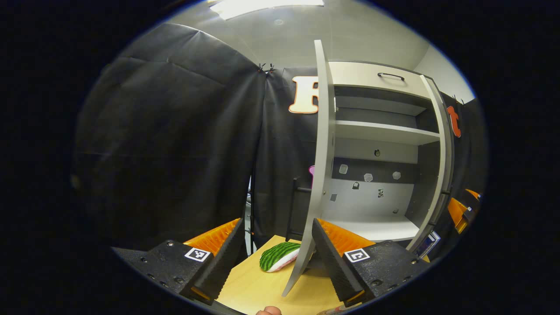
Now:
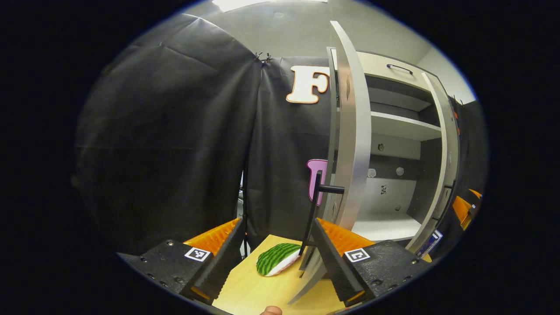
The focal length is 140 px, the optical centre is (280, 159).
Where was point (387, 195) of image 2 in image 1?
[384, 198]
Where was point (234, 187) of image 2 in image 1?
[243, 191]
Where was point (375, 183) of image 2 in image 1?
[372, 187]
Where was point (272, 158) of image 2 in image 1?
[277, 164]
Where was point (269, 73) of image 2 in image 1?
[273, 84]
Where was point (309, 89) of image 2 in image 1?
[310, 99]
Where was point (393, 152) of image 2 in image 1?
[389, 157]
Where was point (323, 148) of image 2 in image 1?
hidden
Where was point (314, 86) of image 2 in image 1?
[314, 97]
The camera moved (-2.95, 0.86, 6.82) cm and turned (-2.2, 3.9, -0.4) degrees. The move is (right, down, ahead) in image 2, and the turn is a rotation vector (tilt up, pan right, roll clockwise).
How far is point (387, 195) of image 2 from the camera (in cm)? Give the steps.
Match in image 1: (384, 198)
Lens distortion: too large to triangulate
Depth ≈ 50.0 cm
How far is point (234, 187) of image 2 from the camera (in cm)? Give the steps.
Match in image 1: (243, 191)
Lens distortion: small
With the camera's turn undone = (243, 191) rotated by (2.2, -3.9, 0.4) degrees = (233, 186)
Parallax in x = 233 − 234 = -1 px, too small to triangulate
Depth ≈ 63.7 cm
